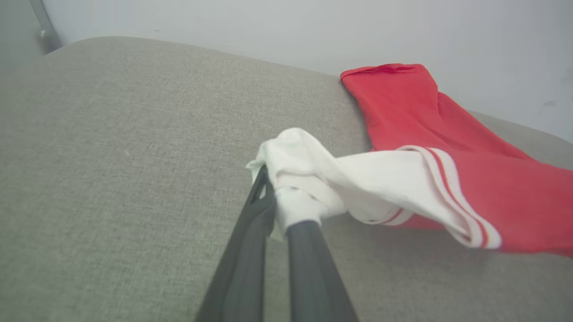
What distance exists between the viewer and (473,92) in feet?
1.945

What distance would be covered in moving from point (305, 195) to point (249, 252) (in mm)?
30

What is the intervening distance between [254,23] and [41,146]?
0.465 m

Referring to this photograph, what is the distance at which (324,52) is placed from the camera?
0.541m

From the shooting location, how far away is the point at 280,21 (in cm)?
49.8

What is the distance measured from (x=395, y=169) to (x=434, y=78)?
2.020 ft

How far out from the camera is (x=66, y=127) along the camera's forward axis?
18.6 cm

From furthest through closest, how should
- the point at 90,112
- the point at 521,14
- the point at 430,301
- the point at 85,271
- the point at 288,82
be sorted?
the point at 521,14, the point at 288,82, the point at 90,112, the point at 430,301, the point at 85,271

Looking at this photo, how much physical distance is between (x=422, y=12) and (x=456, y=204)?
1.798 ft

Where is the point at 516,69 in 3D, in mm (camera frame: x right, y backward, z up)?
(611, -540, 222)

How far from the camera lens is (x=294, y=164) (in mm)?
88

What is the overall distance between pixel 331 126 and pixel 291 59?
0.369 metres

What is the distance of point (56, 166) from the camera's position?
0.159 metres

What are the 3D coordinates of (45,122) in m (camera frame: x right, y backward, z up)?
(-0.214, -0.187, 0.029)

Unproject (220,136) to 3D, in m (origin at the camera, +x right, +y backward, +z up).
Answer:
(-0.061, -0.210, 0.017)

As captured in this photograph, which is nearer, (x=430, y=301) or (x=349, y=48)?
(x=430, y=301)

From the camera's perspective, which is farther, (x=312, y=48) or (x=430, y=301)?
(x=312, y=48)

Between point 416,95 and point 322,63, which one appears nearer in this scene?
point 416,95

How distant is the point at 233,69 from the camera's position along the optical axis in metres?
0.313

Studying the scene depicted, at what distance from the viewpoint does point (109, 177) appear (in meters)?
0.161

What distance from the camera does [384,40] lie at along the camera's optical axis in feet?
1.681

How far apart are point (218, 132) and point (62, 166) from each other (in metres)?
0.121

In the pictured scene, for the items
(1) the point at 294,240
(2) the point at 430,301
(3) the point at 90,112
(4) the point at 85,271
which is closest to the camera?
(1) the point at 294,240
